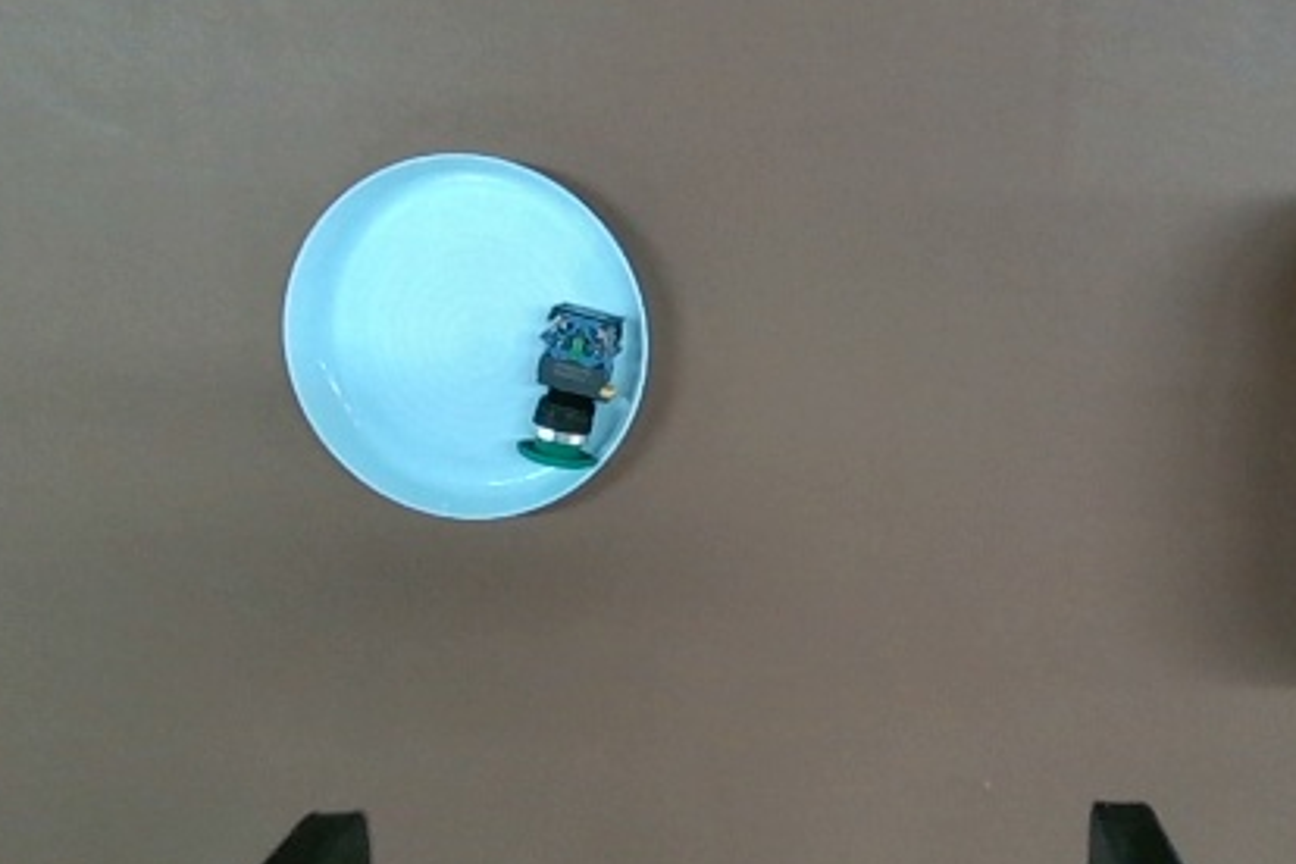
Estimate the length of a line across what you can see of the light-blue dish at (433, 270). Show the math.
Real size ≈ 18.3 cm
Edge pixels: (466, 154), (466, 518)
Apparent size = 518 − 154 = 364 px
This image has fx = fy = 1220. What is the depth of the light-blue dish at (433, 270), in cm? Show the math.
Distance = focal length × real size ÷ apparent size = 1220 × 18.3 ÷ 364 = 61.3 cm
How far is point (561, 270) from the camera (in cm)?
60.8
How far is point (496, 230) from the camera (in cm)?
60.6
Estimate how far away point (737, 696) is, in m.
0.64
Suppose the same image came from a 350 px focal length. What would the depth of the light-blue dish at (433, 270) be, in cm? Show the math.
Distance = focal length × real size ÷ apparent size = 350 × 18.3 ÷ 364 = 17.6 cm
